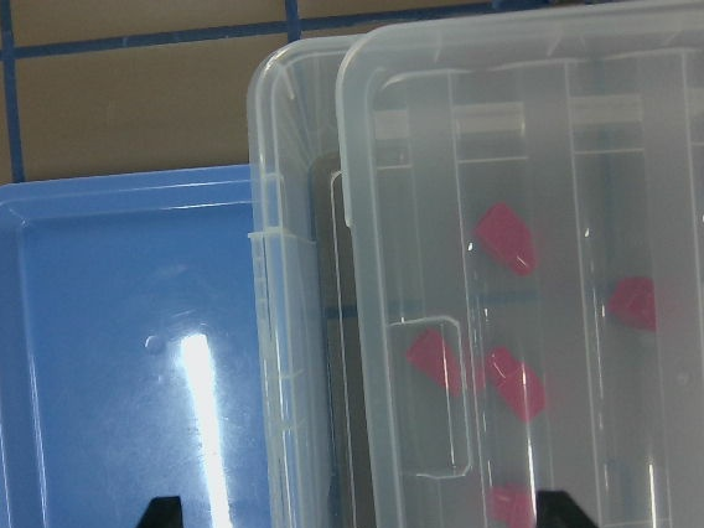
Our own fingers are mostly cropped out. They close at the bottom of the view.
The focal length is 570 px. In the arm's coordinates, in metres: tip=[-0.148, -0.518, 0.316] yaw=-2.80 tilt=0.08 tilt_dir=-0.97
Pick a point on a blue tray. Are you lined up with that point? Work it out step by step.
Blue tray: at (109, 371)
Spot straight below the gripper: (334, 359)
Offset right in the picture ≈ -0.189 m
Offset up in the picture ≈ -0.009 m
Picture right, in the arm's axes = (cos(yaw), sin(yaw)) = (cos(-2.80), sin(-2.80)) = (-0.942, -0.335)
Picture up, in the arm's axes = (-sin(yaw), cos(yaw)) = (0.335, -0.942)
Move = offset right * picture right + offset up * picture up = -0.189 * (-0.942, -0.335) + (-0.009) * (0.335, -0.942) = (0.175, 0.072) m
Goal = tip + move = (-0.148, -0.518) + (0.175, 0.072) = (0.027, -0.446) m
Distance to move = sqrt(0.175^2 + 0.072^2) = 0.189 m
Lined up (within 0.02 m)? 0.189 >= 0.02, so no
